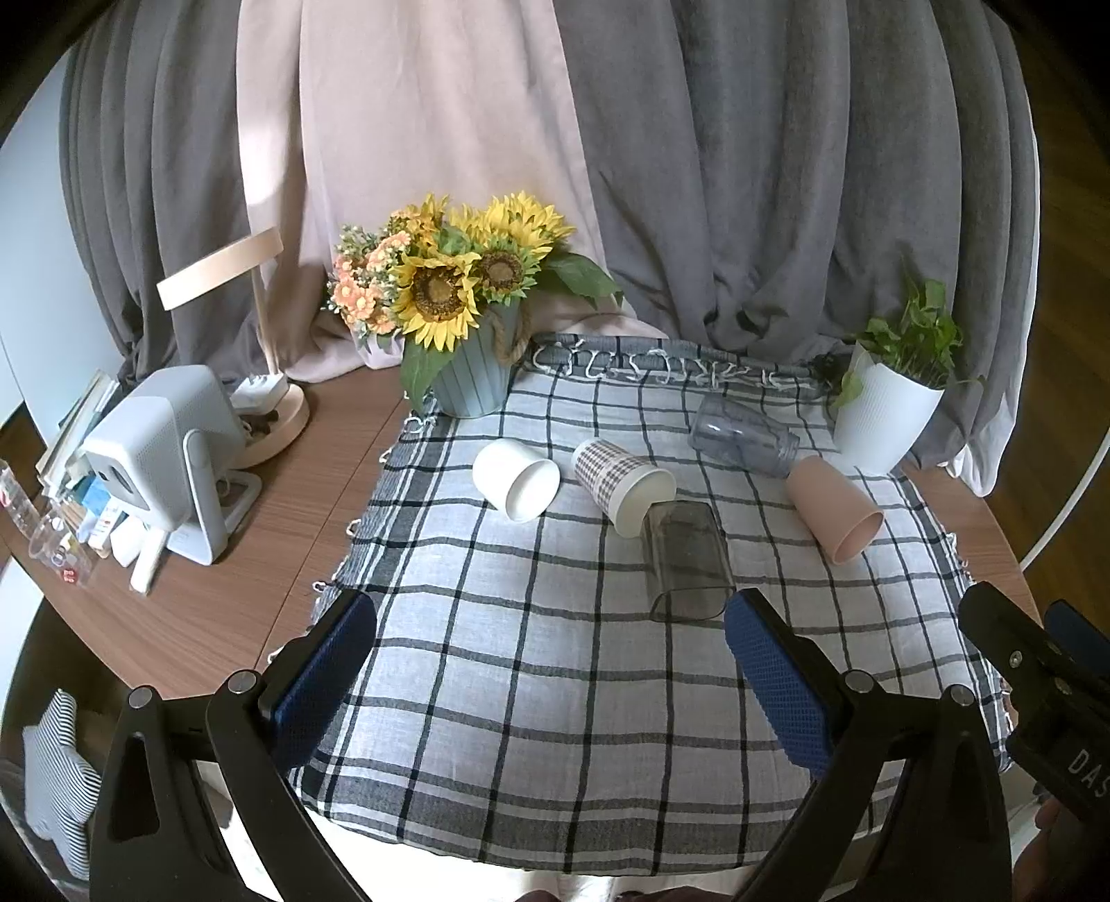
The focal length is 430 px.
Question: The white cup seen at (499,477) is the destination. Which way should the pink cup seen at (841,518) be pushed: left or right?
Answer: Left

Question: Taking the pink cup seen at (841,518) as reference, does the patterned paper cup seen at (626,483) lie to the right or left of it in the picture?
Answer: Left

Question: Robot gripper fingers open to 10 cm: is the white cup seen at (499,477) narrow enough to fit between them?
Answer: Yes

